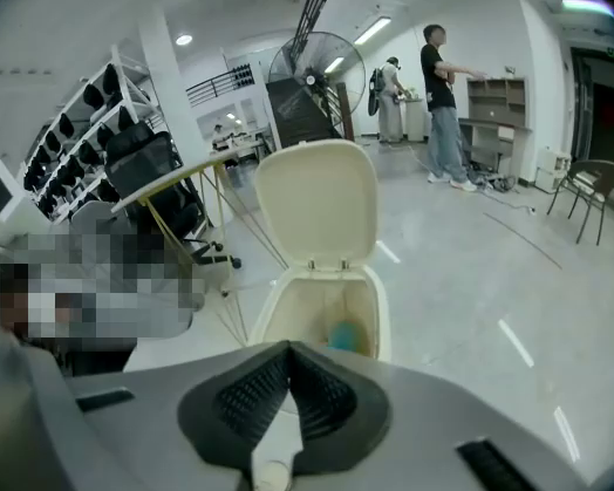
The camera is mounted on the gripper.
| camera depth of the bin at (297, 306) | 38.9 cm |
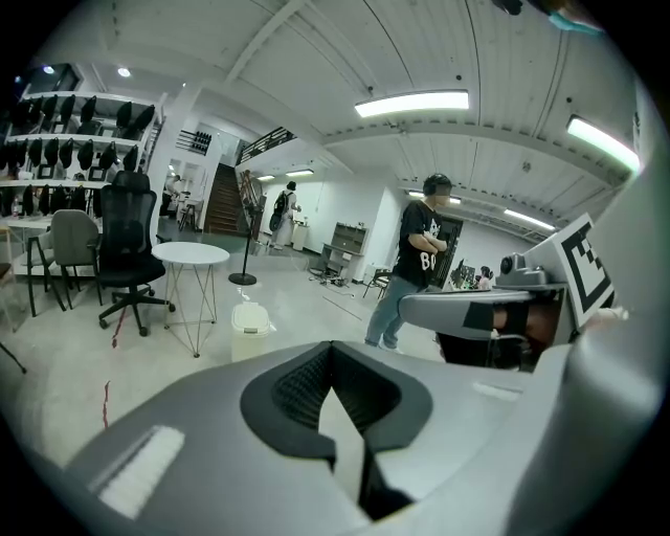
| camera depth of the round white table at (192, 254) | 74.1 cm |
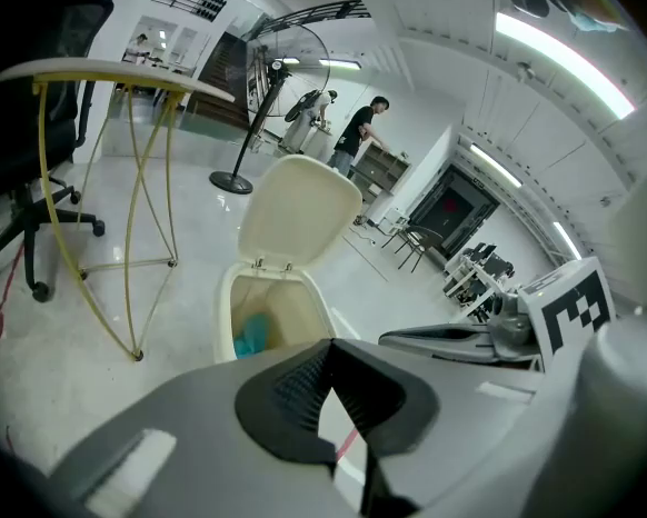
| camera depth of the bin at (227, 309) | 23.5 cm |
